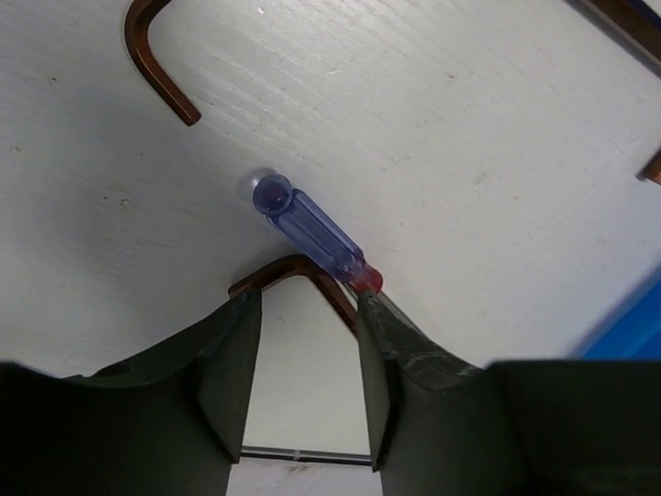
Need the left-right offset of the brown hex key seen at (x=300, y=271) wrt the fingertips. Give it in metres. left: 0.005
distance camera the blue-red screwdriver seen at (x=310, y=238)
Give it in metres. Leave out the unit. 0.163
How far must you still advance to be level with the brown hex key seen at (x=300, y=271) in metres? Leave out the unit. 0.023
